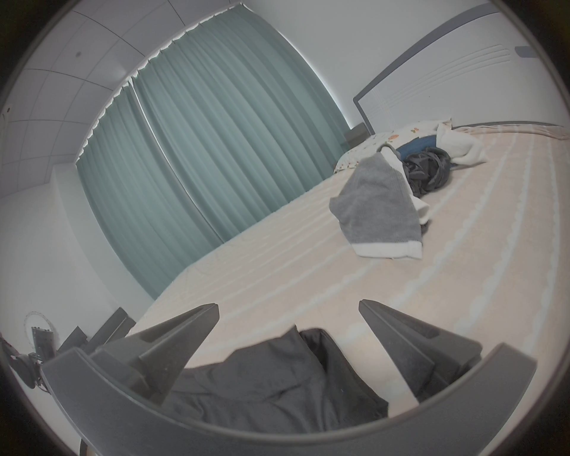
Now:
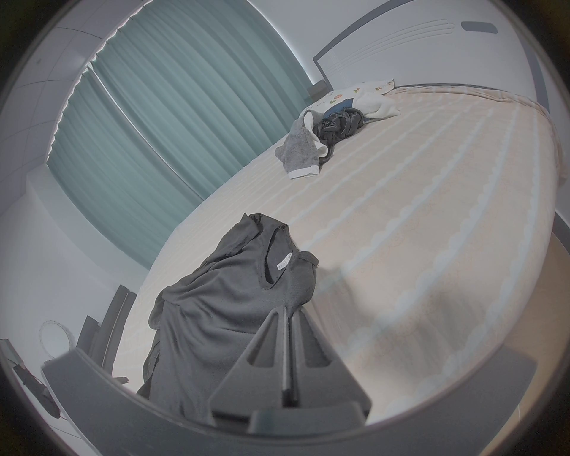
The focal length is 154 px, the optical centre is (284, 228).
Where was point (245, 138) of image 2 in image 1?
[277, 181]
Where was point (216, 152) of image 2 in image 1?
[244, 193]
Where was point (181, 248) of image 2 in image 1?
[178, 308]
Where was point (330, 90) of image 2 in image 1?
[371, 134]
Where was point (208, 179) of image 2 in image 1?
[230, 219]
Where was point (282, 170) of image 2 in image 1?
[336, 232]
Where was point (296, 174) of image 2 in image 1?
[374, 250]
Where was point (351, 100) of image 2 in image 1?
[431, 137]
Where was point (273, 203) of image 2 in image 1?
[334, 309]
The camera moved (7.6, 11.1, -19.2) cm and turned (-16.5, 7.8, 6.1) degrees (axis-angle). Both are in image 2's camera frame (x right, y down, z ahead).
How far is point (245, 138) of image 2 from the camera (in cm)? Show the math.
In image 1: (277, 181)
Lens distortion: too large to triangulate
Depth ≈ 140.6 cm
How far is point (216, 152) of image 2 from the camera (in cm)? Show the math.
In image 1: (244, 193)
Lens distortion: too large to triangulate
Depth ≈ 141.3 cm
